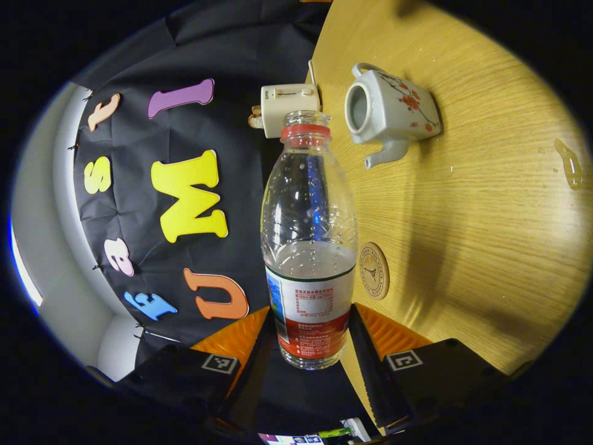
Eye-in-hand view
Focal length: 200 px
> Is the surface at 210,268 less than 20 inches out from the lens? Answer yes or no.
no
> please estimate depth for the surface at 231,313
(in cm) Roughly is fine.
74 centimeters
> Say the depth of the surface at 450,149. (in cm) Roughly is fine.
13 centimeters
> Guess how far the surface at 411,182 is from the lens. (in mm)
194 millimeters
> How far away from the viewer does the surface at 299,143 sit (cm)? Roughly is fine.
11 centimeters
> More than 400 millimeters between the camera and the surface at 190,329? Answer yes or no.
yes
